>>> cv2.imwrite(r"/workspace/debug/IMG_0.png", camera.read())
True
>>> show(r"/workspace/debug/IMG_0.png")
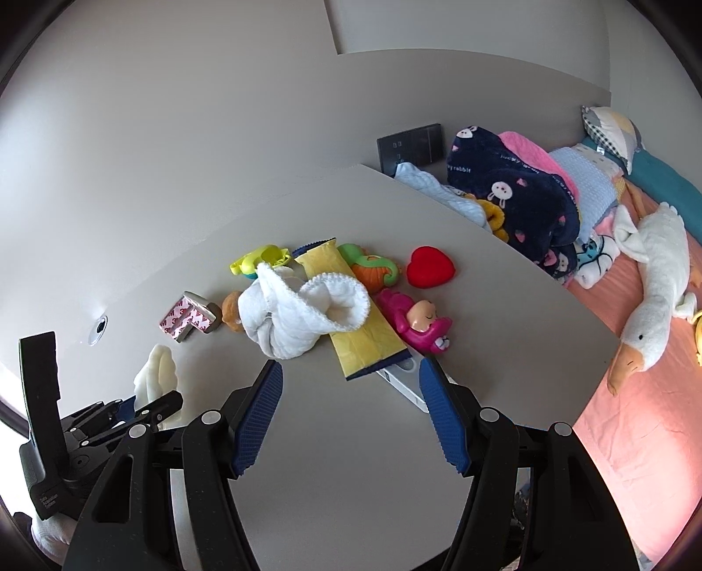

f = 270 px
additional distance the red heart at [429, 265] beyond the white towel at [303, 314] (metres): 0.083
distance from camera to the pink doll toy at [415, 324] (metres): 0.195
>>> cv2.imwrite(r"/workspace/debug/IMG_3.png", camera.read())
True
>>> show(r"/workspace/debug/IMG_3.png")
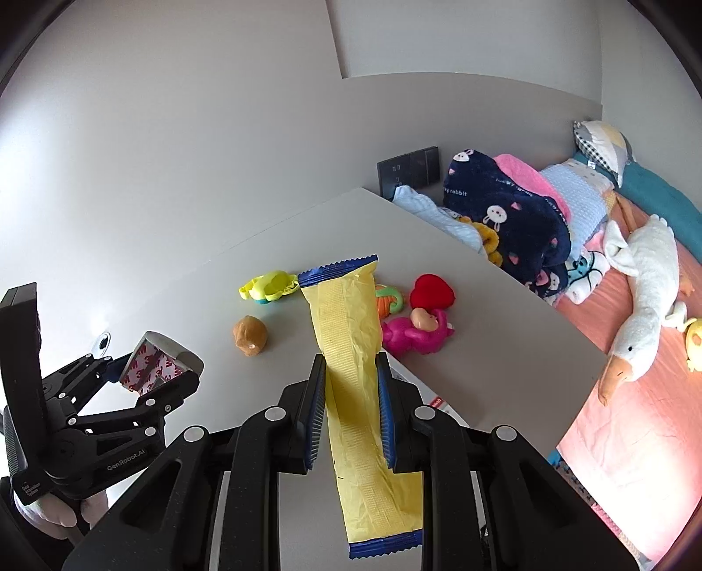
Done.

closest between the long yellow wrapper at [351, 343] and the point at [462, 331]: long yellow wrapper at [351, 343]
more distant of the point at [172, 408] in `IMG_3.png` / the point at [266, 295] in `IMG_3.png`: point at [266, 295] in `IMG_3.png`
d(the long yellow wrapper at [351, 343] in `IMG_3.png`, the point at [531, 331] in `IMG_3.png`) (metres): 0.220
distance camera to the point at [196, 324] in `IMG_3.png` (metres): 0.322
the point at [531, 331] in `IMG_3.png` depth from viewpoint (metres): 0.237
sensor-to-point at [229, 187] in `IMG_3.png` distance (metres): 0.370
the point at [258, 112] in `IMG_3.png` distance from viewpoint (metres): 0.317
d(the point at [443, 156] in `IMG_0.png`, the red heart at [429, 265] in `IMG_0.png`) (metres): 0.440
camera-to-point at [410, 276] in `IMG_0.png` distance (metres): 0.250
